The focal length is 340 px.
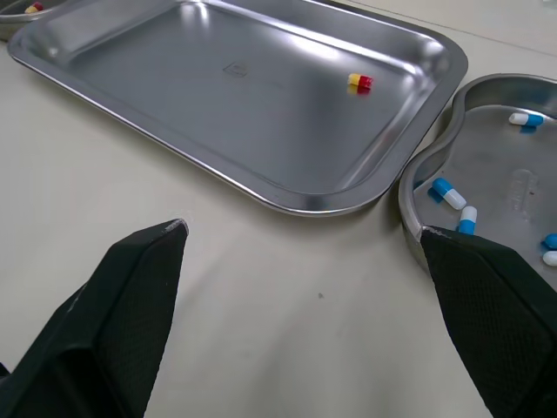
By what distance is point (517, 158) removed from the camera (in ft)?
0.685

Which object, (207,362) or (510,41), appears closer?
(207,362)

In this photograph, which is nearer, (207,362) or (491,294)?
(491,294)

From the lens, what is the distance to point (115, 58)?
0.278 m

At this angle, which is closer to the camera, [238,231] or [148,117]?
[238,231]

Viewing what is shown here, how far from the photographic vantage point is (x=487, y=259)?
7.1 centimetres

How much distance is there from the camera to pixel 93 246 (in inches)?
6.86

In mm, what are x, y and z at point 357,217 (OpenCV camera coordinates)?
(42, 4, 183)

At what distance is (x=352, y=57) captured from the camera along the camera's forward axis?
280 millimetres

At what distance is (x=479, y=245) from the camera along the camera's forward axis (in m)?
0.077

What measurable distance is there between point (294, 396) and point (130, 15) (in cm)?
33.8

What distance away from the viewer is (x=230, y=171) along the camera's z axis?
0.577ft

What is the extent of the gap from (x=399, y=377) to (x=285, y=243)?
3.08 inches

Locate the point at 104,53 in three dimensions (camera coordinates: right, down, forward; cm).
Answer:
(-14.7, -13.1, 28.1)

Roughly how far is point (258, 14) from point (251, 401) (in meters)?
0.323

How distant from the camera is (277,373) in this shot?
13.9 cm

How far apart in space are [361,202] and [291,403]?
0.091m

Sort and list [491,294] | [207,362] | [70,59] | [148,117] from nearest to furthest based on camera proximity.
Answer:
1. [491,294]
2. [207,362]
3. [148,117]
4. [70,59]

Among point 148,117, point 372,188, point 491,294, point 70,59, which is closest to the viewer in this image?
point 491,294

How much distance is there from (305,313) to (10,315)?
0.135 metres

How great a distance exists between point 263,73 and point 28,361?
0.253 metres

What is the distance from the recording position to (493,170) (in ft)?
0.667

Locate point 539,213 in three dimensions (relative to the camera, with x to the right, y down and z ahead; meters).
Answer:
(0.143, 0.002, 0.185)
